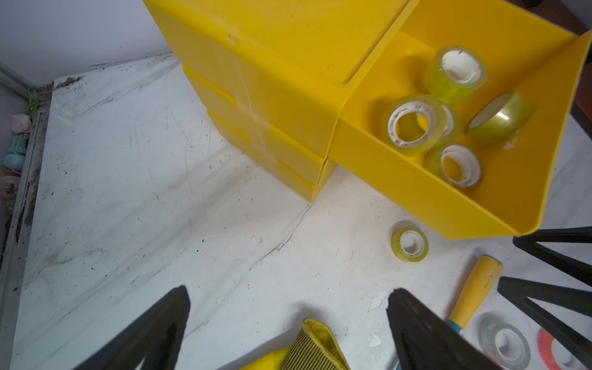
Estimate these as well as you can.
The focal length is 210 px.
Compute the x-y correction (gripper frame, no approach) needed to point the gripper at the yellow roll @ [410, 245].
181 mm to the right, then 135 mm down
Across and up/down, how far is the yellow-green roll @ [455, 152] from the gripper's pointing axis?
147 mm to the right, then 26 mm up
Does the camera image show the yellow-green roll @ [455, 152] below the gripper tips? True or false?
false
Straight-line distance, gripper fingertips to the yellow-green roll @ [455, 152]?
roughly 189 mm
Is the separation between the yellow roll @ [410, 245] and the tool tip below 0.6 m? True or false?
true
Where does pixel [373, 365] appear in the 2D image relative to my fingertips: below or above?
below
